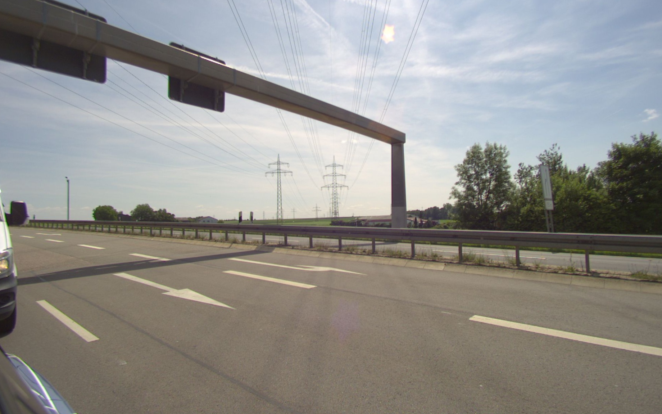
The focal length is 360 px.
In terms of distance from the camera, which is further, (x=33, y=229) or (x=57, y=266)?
(x=33, y=229)

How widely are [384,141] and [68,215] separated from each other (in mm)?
28036

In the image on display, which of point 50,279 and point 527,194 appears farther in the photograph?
point 527,194

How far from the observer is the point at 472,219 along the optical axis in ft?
132

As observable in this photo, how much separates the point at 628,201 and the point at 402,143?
75.2 feet

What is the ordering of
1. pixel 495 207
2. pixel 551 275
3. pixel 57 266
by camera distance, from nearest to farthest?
pixel 551 275 < pixel 57 266 < pixel 495 207

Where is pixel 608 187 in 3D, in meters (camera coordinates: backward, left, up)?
(-31.49, -24.04, 1.66)

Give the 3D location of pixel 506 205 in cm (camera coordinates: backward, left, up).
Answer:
(-3883, -1880, 19)

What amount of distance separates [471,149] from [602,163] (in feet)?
37.1

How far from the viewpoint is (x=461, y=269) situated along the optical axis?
825 cm

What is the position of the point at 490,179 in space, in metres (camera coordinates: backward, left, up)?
(-38.44, -16.91, 2.86)

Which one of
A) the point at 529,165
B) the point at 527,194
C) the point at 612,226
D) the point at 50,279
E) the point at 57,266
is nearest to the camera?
the point at 50,279

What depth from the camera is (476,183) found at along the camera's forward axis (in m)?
39.5

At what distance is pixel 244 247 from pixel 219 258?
2188 millimetres

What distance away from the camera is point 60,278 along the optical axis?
8.21 meters

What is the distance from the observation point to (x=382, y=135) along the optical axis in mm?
20753

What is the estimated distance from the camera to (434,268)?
340 inches

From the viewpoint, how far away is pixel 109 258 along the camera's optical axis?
461 inches

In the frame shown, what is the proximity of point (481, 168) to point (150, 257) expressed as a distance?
32.4m

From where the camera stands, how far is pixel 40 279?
8079 mm

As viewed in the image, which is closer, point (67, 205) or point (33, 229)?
point (67, 205)

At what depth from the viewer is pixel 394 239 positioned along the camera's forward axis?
1003 cm

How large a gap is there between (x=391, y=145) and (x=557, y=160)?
25.6m
